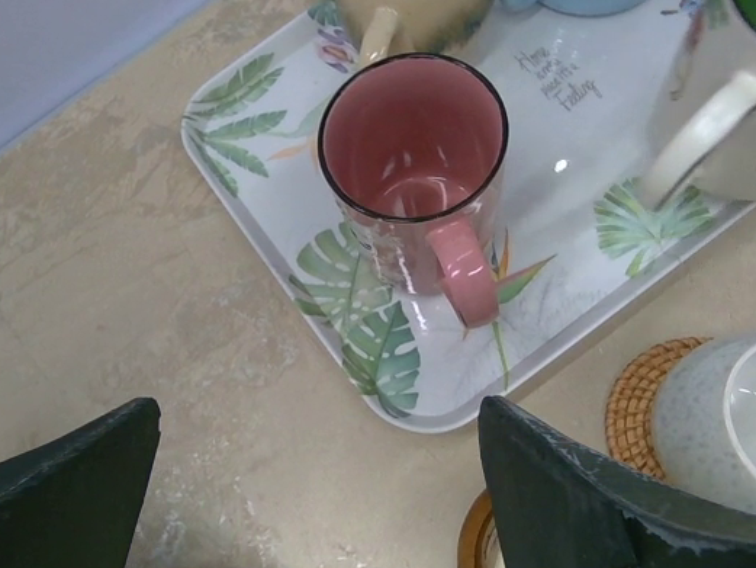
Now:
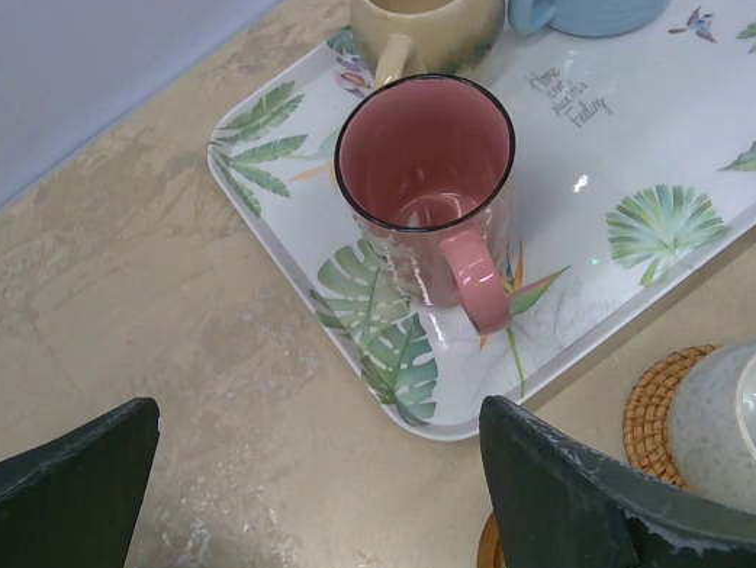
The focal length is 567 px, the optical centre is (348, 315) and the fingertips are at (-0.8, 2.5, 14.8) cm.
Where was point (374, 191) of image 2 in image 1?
[358, 175]
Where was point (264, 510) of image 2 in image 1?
[242, 502]
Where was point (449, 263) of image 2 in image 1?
[436, 255]
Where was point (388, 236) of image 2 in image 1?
[373, 225]
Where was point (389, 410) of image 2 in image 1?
[370, 401]
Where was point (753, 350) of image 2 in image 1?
[742, 349]
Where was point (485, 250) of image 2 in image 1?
[474, 241]
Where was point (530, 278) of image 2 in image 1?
[515, 266]
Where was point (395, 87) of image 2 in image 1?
[382, 66]
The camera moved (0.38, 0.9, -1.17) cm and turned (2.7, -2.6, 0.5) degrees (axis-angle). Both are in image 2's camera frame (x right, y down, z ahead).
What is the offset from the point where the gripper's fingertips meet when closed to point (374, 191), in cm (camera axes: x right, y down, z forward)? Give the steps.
Same point in image 1: (358, 175)
Lens distortion: small
Corrected for the turn = (358, 175) rotated by (-2.7, 2.6, -0.5) degrees = (382, 203)
Shift in y = 203 - 191 = 12 px
Pixels from centre = 203 - 315 = -112 px
Depth = (focal length * move down - pixels from centre * move ahead) / shift = (567 * 0.9 - (-112) * (-1.17)) / 12 = (510.3 - 131.04) / 12 = 379.26 / 12 = 31.6 cm
Right of the camera = (x - centre x) * depth / focal length = (374 - 348) * 31.6 / 567 = 1.4 cm
Down from the camera = (y - centre y) * depth / focal length = (191 - 315) * 31.6 / 567 = -6.9 cm
Offset = (right, down, depth) - fingertips = (1.4, -6.9, 31.6) - (-0.8, 2.5, 14.8) = (2.2, -9.4, 16.8) cm
Between the fingers? no
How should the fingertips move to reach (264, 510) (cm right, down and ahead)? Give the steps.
Same point in image 1: (242, 502)
Lens distortion: small
Corrected for the turn = (242, 502) rotated by (-2.7, 2.6, -0.5) degrees = (269, 531)
Shift in y = 531 - 510 = 21 px
Pixels from centre = 531 - 315 = 216 px
Depth = (focal length * move down - pixels from centre * move ahead) / shift = (567 * 0.9 - 216 * (-1.17)) / 21 = (510.3 - (-252.72)) / 21 = 763.02 / 21 = 36.3 cm
Right of the camera = (x - centre x) * depth / focal length = (264 - 348) * 36.3 / 567 = -5.4 cm
Down from the camera = (y - centre y) * depth / focal length = (510 - 315) * 36.3 / 567 = 12.5 cm
Offset = (right, down, depth) - fingertips = (-5.4, 12.5, 36.3) - (-0.8, 2.5, 14.8) = (-4.6, 10.0, 21.5) cm
Between the fingers? no
